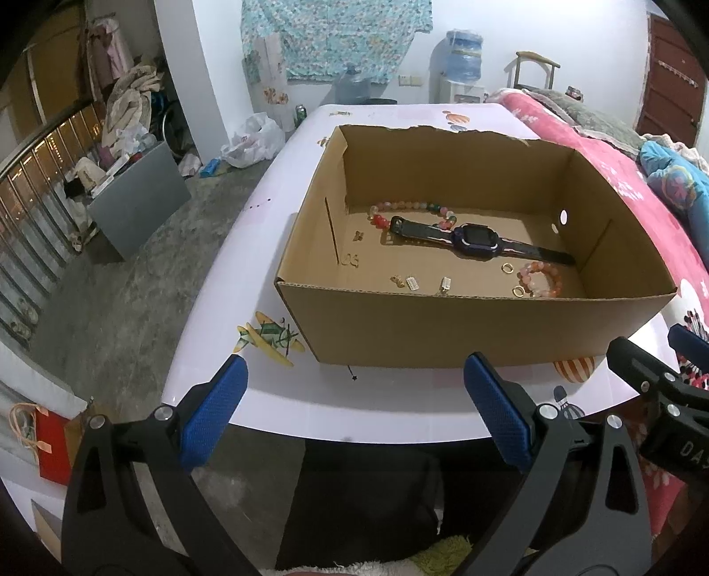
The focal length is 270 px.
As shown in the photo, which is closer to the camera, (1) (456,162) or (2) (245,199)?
(1) (456,162)

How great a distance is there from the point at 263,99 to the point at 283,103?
0.175 m

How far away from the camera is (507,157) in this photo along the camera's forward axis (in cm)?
26.1

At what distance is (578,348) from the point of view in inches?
6.61

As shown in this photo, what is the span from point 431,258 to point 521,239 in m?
0.126

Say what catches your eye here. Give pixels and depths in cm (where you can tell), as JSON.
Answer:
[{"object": "pink bead bracelet", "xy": [539, 277]}, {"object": "grey box", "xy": [138, 200], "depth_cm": 101.2}, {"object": "open cardboard box", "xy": [465, 328], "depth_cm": 14.7}, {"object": "dark wristwatch", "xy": [474, 239], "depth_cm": 27.5}, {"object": "longer bead string", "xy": [412, 208]}, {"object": "water dispenser", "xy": [461, 71]}]

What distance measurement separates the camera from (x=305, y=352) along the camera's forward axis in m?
0.230

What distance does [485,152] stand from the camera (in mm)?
262

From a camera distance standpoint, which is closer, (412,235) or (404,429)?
(404,429)

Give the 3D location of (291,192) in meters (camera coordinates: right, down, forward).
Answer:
(-0.096, -0.132, 0.380)

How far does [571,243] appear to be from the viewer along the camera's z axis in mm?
260

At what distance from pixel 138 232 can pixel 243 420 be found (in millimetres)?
1440

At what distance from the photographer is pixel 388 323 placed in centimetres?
15.2

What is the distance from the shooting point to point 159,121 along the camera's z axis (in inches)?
49.66

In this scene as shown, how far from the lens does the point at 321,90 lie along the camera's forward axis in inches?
65.07

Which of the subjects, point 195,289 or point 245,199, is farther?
point 245,199

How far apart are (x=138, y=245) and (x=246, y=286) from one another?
1361 millimetres

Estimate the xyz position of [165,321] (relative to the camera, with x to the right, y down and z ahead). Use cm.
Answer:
(-72.3, 15.0, 83.9)
